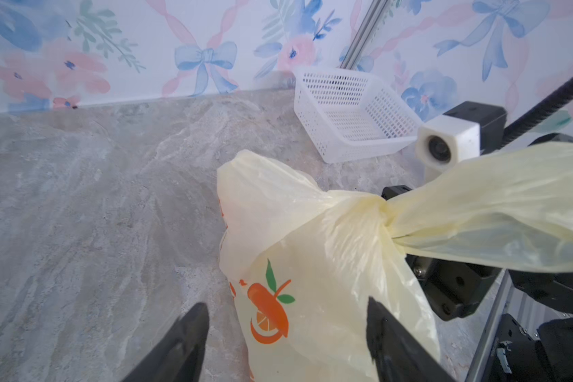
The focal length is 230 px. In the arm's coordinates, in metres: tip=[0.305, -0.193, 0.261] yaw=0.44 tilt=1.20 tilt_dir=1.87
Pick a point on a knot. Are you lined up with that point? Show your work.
Knot: pixel (383, 212)
Spot straight below the gripper: (219, 363)
Error right in the image ≈ 0.061 m
Error up in the image ≈ 0.056 m
Image right, in the arm's axes = (cos(yaw), sin(yaw)) = (cos(0.44), sin(0.44)) = (0.905, 0.426)
Image up, in the arm's axes = (-sin(yaw), cos(yaw)) = (-0.426, 0.905)
Move = error right · image right + error up · image up = 0.061 · (0.905, 0.426) + 0.056 · (-0.426, 0.905) = (0.031, 0.077) m
Goal = tip + move = (0.305, -0.193) + (0.031, 0.077) = (0.336, -0.116) m
Distance to move = √(0.031² + 0.077²) = 0.083 m
Lined up (within 0.02 m)? 0.083 ≥ 0.02, so no
